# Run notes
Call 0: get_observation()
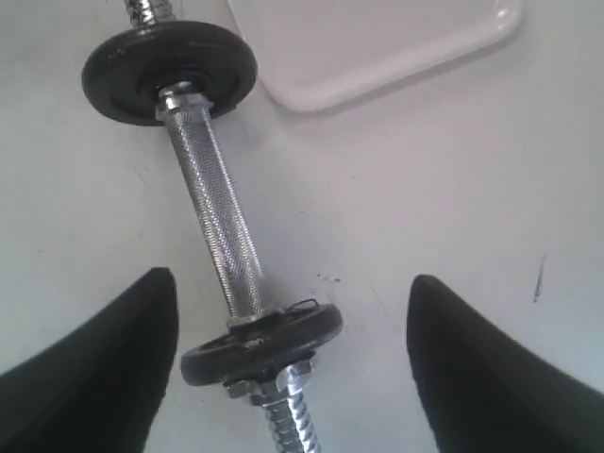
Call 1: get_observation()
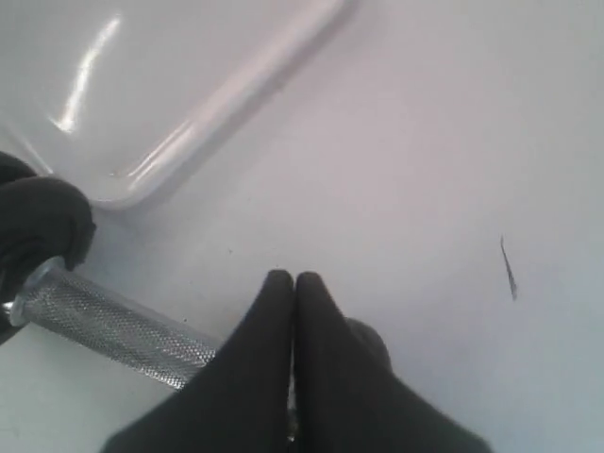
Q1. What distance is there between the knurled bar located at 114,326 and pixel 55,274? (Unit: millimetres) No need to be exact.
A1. 34 mm

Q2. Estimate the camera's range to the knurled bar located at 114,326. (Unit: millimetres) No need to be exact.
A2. 201 mm

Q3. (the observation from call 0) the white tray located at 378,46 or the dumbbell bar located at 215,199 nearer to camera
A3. the dumbbell bar

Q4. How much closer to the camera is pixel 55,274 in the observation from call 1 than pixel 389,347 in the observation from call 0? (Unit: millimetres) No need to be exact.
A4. 107 mm

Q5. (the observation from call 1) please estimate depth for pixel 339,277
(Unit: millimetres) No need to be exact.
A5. 250 mm

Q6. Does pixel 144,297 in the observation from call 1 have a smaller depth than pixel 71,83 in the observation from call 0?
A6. yep

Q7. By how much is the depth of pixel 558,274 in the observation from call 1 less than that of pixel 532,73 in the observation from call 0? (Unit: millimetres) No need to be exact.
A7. 90 mm

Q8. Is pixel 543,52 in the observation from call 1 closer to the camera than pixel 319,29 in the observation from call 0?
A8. yep

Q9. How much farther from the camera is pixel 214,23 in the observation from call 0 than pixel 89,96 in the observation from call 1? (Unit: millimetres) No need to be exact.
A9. 51 mm

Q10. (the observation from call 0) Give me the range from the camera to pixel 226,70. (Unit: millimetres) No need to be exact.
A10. 237 mm

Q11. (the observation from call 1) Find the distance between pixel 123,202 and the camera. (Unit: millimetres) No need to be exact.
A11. 255 mm

